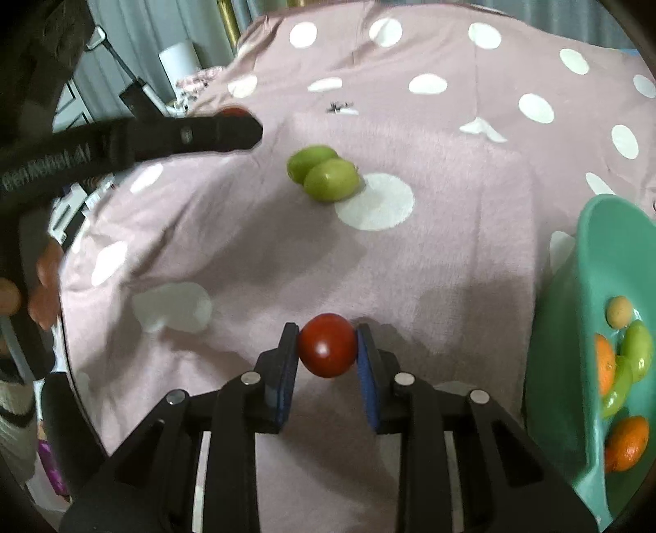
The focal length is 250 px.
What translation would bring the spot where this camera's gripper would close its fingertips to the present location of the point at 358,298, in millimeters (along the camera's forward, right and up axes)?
(31, 18, 17)

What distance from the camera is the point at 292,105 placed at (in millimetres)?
362

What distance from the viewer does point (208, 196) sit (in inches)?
8.51

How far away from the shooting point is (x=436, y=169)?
0.671 feet

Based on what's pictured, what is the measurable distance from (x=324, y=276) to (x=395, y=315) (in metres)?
0.056

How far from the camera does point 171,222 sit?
0.654 ft

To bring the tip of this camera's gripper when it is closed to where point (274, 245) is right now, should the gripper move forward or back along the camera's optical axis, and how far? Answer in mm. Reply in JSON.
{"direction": "forward", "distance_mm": 69}

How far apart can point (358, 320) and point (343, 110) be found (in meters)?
0.313

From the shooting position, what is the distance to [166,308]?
163 mm

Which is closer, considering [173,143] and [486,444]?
[486,444]

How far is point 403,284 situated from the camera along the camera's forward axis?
157mm

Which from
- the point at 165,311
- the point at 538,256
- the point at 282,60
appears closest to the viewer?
the point at 538,256

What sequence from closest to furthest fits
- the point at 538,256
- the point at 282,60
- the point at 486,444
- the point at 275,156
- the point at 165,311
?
the point at 486,444 → the point at 538,256 → the point at 165,311 → the point at 275,156 → the point at 282,60

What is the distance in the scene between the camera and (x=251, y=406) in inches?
2.66

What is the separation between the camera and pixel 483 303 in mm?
121

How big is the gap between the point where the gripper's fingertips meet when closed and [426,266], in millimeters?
79

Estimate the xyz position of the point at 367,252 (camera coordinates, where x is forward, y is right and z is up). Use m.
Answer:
(0.180, 0.027, 0.011)

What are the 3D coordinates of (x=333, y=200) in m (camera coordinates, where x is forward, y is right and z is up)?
(0.206, 0.004, 0.057)

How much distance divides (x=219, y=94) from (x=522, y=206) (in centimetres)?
61.9

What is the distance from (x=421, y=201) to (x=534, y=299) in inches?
4.84

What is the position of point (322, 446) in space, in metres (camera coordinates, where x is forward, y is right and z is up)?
(0.101, -0.004, -0.087)

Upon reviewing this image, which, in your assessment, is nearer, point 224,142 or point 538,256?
point 224,142

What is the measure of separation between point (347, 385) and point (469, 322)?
0.076 m

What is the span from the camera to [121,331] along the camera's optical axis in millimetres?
148

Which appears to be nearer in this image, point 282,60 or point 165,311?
point 165,311

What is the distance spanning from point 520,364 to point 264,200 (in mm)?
237

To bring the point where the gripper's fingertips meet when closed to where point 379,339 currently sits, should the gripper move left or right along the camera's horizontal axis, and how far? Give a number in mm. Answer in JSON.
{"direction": "right", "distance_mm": 28}
